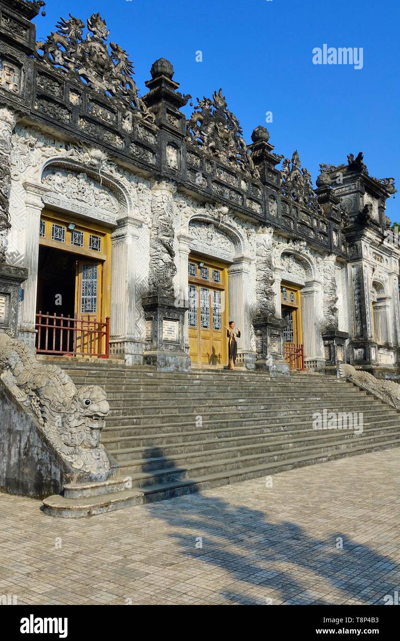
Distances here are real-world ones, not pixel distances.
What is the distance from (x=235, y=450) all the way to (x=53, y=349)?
4.23 meters

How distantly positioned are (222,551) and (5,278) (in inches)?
238

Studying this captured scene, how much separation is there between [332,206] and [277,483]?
14995mm

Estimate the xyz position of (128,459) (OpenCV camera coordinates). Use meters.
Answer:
(-0.91, 1.77, 6.44)

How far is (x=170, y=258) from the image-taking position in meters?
12.3

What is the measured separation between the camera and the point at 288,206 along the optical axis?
17.4 meters

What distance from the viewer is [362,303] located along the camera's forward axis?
1965cm

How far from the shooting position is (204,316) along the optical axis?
1491cm

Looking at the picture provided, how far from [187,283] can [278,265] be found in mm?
4775

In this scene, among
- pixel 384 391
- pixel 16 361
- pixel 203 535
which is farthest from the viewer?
pixel 384 391

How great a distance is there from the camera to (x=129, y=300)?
465 inches

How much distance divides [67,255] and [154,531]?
10584mm

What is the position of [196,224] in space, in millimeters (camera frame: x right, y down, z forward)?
(-112, -2721, 14375)

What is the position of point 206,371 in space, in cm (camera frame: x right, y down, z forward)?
(16, 123, 1227)

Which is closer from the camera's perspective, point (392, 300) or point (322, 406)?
point (322, 406)

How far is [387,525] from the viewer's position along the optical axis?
4891 mm

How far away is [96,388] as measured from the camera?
234 inches

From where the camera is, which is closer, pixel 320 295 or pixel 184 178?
pixel 184 178

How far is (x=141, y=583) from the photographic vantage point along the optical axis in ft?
11.1

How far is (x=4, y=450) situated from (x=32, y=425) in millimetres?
621

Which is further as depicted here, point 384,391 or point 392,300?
point 392,300

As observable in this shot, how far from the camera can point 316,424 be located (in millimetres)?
10731

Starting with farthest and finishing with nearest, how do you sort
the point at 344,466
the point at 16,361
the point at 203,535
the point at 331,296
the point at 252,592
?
the point at 331,296 → the point at 344,466 → the point at 16,361 → the point at 203,535 → the point at 252,592
